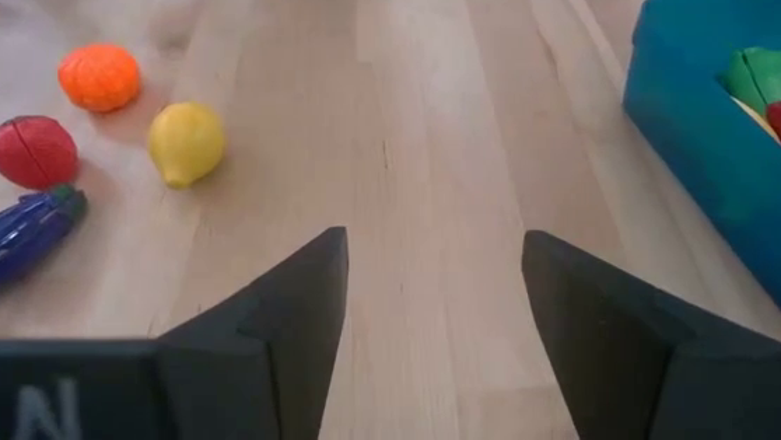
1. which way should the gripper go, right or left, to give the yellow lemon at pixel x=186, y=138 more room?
right
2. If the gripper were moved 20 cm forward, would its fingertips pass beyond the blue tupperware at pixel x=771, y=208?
Yep
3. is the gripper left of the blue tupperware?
Yep
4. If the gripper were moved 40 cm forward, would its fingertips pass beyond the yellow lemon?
Yep
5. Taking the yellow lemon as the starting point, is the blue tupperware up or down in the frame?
down
